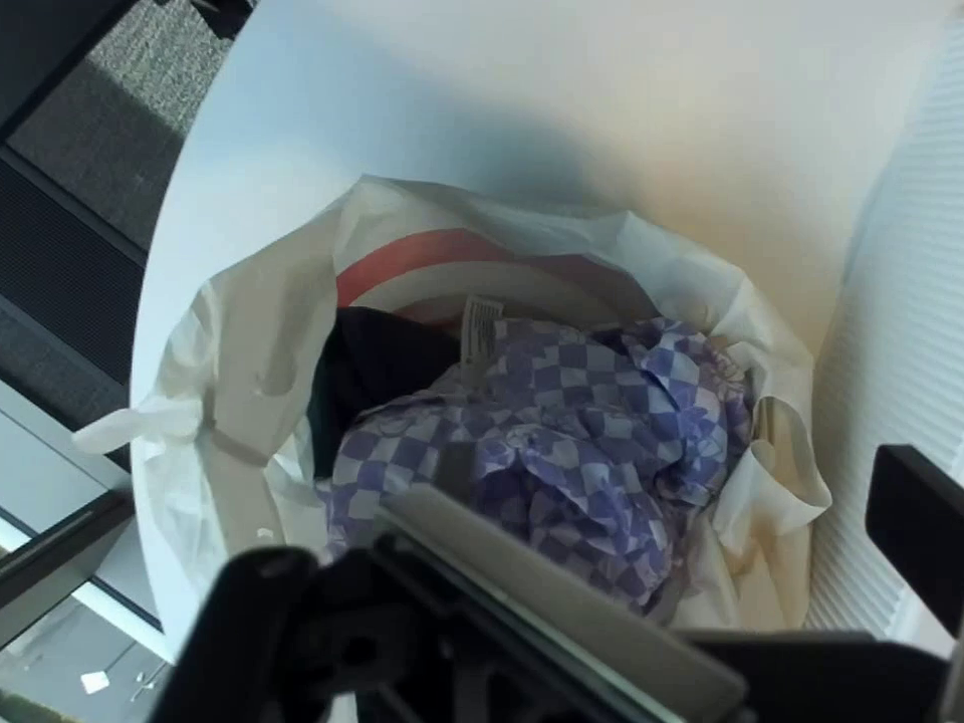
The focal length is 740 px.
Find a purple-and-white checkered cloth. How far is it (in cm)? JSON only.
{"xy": [603, 418], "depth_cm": 37.0}
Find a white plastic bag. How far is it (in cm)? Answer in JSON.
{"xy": [416, 244], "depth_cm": 41.2}
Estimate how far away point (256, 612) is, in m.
0.09
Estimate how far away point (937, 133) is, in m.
0.39
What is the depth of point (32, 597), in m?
1.11
